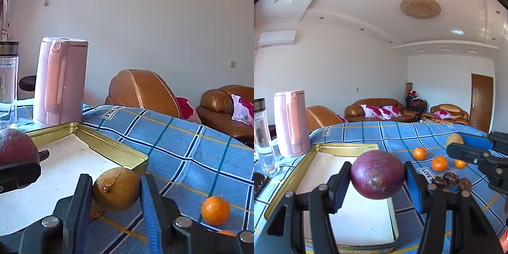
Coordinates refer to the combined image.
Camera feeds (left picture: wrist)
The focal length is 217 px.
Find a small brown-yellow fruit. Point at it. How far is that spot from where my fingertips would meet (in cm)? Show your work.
Where the fingertips would meet: pixel (116, 184), depth ≈ 12.9 cm
Small brown-yellow fruit: pixel (117, 188), depth ≈ 11.0 cm
Ahead = object depth − fingertip depth = 11.0 − 12.9 = -1.9 cm
Right of the fingertips ≈ 0.0 cm
Down from the fingertips ≈ -0.3 cm
Straight-line distance = √(ahead² + right² + down²) = √((-1.9)² + 0.0² + (-0.3)²) = 1.9 cm
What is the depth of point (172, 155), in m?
0.446
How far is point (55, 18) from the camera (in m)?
2.283
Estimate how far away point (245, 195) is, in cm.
34.0
